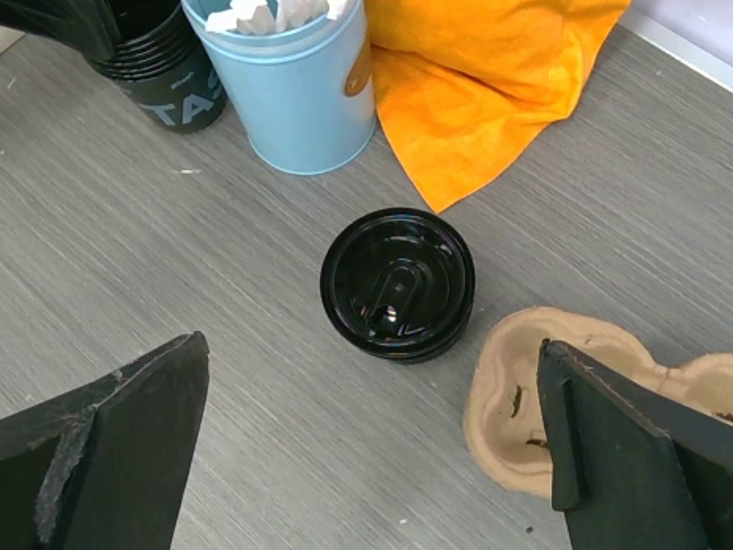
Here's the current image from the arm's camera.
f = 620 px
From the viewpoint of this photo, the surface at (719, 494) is 0.069 m away.
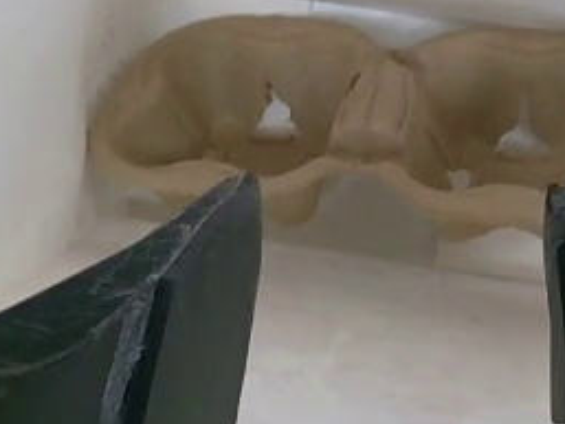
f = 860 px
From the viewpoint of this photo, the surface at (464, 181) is 0.351 m away.
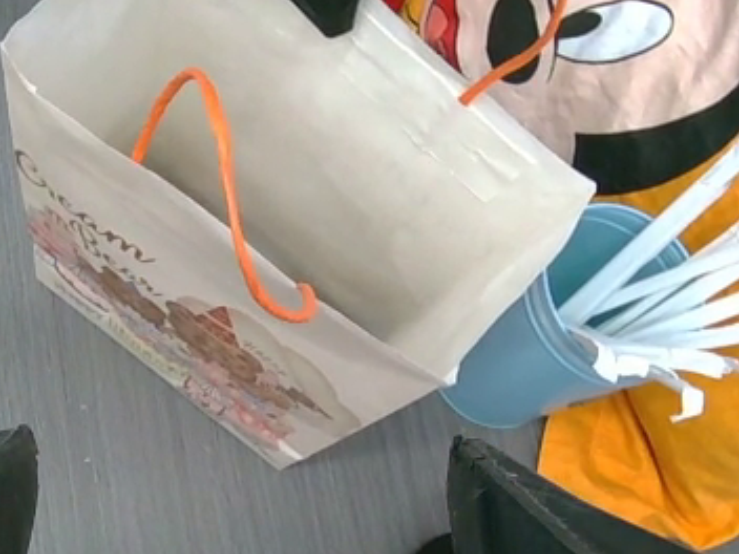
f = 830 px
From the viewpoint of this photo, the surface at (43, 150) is 0.319 m away.
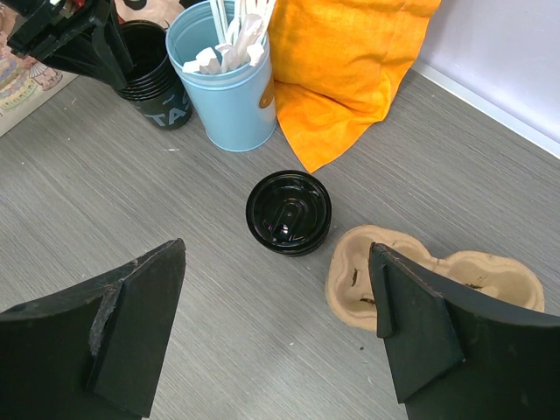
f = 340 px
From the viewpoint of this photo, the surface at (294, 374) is 0.390 m away.
